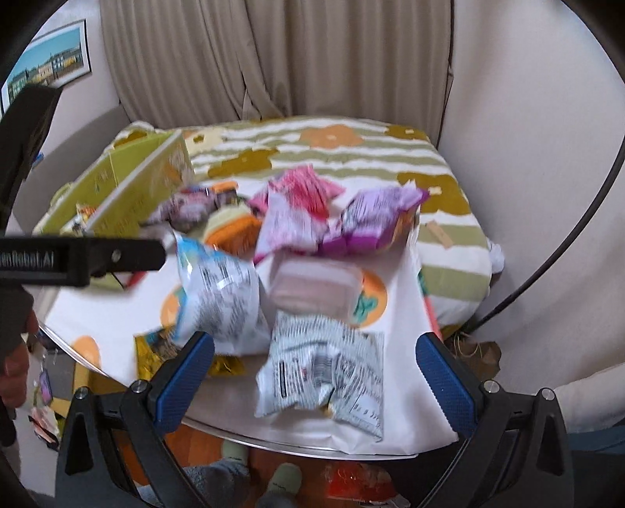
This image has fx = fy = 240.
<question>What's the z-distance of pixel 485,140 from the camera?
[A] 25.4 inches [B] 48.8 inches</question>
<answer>A</answer>
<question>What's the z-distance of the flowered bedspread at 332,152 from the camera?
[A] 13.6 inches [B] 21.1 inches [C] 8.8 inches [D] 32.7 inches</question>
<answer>D</answer>
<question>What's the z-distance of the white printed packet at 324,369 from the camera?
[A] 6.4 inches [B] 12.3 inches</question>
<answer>A</answer>
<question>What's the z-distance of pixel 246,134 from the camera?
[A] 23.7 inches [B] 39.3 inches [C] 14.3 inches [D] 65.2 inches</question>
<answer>B</answer>
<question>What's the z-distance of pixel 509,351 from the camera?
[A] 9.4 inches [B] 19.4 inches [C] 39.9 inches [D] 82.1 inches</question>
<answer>B</answer>
